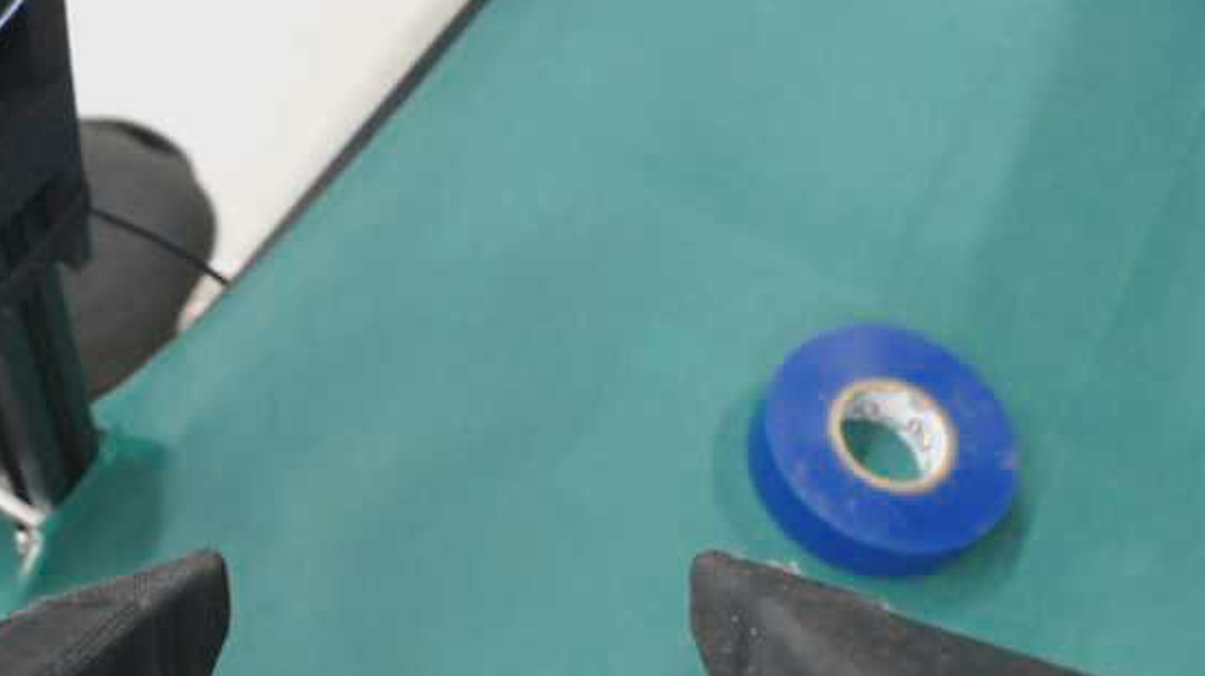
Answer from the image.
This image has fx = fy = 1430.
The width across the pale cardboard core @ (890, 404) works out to 4cm.
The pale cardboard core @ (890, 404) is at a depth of 40cm.
